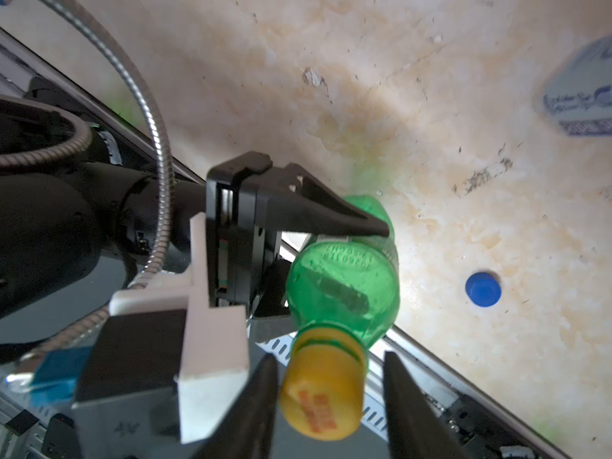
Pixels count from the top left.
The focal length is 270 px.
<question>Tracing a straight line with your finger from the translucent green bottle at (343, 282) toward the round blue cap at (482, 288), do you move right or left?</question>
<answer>right</answer>
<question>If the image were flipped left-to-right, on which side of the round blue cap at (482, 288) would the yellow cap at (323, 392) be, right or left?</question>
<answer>right</answer>
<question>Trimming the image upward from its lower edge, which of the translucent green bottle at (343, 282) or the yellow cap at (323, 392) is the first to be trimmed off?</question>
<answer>the yellow cap</answer>
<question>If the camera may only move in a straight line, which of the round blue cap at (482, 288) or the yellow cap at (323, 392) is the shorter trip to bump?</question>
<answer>the yellow cap</answer>
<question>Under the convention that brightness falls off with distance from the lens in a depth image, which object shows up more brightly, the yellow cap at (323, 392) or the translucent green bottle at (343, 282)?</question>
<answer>the yellow cap</answer>
